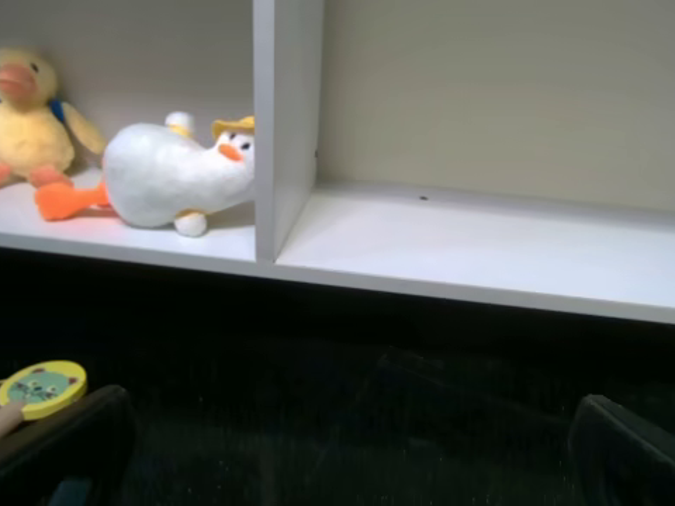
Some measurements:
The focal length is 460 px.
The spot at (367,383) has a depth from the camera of 35.0 cm.
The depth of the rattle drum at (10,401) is 28.7 cm.
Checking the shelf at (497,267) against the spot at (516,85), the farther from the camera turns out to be the spot at (516,85).
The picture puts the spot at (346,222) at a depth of 38.3 cm.
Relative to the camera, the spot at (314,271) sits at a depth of 31.4 cm.
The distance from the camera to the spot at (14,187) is 39.5 cm.
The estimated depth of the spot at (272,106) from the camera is 27.5 cm.
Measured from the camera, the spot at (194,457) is 28.8 cm away.
